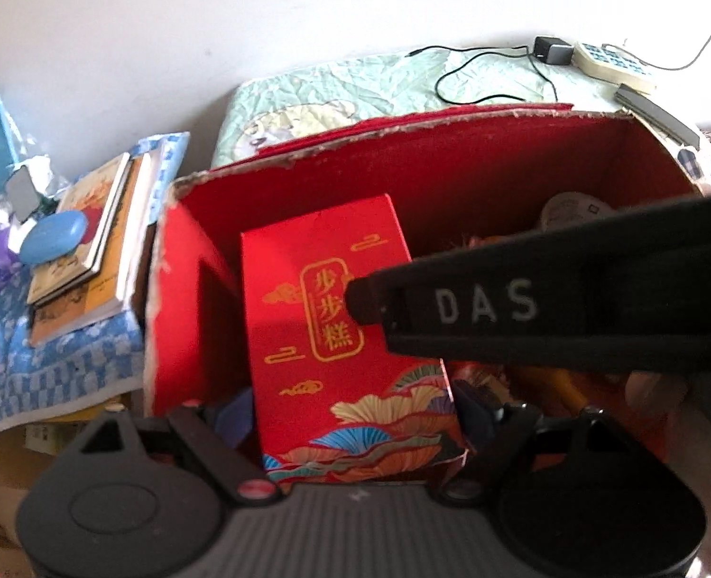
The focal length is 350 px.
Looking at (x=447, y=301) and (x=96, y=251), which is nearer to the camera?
(x=447, y=301)

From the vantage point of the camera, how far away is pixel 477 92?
15.52 inches

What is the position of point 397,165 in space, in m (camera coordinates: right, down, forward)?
(0.023, -0.068, 0.185)

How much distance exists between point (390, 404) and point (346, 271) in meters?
0.061

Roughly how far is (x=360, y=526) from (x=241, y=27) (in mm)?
585

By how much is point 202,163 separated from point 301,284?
0.572m

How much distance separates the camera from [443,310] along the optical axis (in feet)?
0.203

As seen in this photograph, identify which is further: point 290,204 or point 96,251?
point 96,251

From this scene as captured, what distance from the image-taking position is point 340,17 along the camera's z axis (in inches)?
16.39

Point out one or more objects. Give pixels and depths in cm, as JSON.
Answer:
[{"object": "cake box", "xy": [332, 327], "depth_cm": 14.6}]

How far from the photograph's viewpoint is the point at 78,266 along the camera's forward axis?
0.981ft

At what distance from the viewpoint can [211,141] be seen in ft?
1.862

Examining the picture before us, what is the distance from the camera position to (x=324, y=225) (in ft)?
0.560

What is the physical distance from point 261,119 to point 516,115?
1.154ft

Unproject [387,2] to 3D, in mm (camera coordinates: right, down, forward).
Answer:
(44, -431, 399)

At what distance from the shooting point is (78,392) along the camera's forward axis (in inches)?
10.70

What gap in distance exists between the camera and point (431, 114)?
0.166m

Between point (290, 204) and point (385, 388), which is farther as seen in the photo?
point (290, 204)
